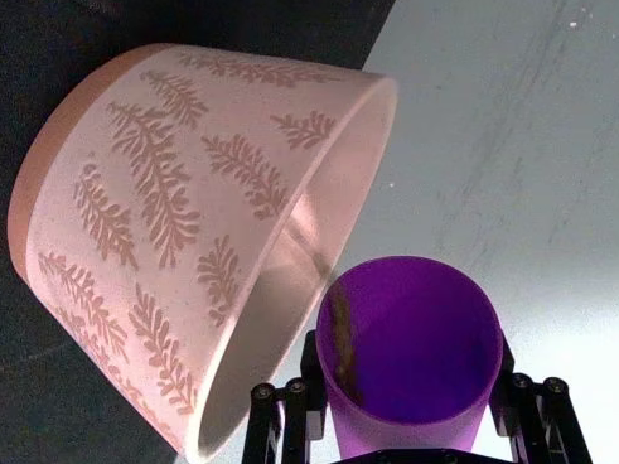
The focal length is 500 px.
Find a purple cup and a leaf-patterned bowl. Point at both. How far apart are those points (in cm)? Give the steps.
Purple cup: at (425, 327), depth ≈ 16.4 cm
Leaf-patterned bowl: at (189, 194), depth ≈ 11.3 cm
Difference in the image plane ≈ 7.6 cm
Depth difference = 16.4 - 11.3 = 5.1 cm
Total distance = √(difference in the image plane² + depth difference²) = √(7.6² + 5.1²) = 9.2 cm
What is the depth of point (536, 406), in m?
0.13
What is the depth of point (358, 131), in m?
0.20
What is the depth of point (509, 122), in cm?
71.1
